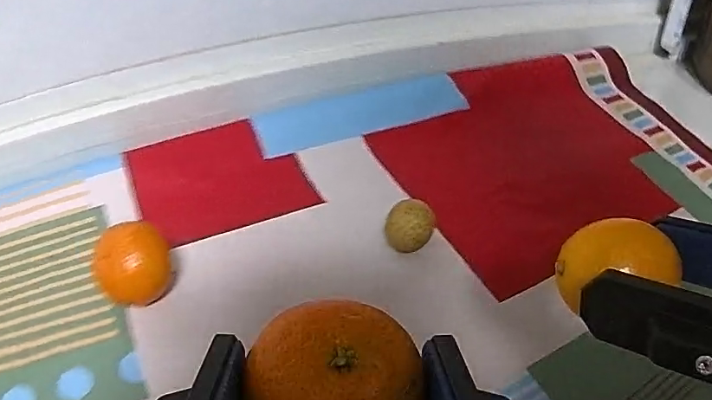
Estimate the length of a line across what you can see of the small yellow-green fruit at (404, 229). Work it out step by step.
Actual size ≈ 2.9 cm
Opposite edges: (388, 245), (428, 206)
Apparent size = sqrt((428 - 388)^2 + (245 - 206)^2) = 56 px
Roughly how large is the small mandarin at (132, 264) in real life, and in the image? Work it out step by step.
Actual size ≈ 4.2 cm
Opposite edges: (112, 225), (152, 304)
Apparent size = sqrt((152 - 112)^2 + (304 - 225)^2) = 89 px
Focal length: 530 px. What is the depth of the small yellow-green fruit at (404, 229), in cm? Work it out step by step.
Distance from the camera = focal length * actual size / apparent size = 530 * 2.9 / 56 = 27.4 cm
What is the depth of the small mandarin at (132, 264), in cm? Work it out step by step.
Distance from the camera = focal length * actual size / apparent size = 530 * 4.2 / 89 = 25.0 cm
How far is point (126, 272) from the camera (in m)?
0.230
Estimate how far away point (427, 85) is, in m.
0.384
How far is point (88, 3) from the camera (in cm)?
27.2
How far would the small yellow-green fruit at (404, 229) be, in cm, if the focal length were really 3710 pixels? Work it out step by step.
Distance from the camera = focal length * actual size / apparent size = 3710 * 2.9 / 56 = 192.1 cm
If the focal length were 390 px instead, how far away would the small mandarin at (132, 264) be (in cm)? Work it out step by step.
Distance from the camera = focal length * actual size / apparent size = 390 * 4.2 / 89 = 18.4 cm
